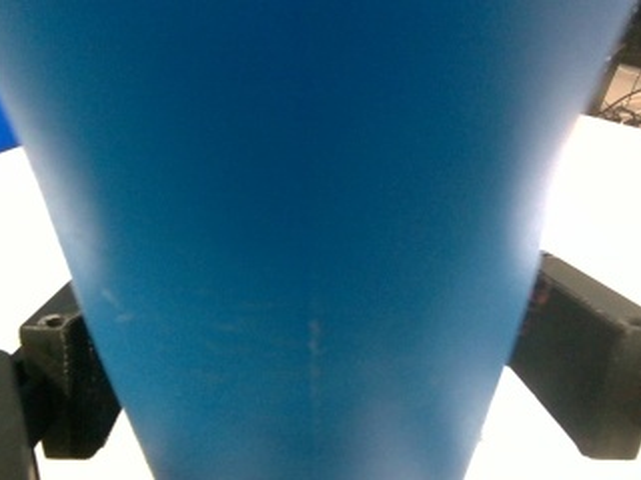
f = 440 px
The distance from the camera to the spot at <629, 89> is 76.2 inches.
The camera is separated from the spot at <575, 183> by 10.8 inches.
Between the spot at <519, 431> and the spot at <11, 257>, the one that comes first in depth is the spot at <519, 431>.
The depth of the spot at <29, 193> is 10.4 inches.
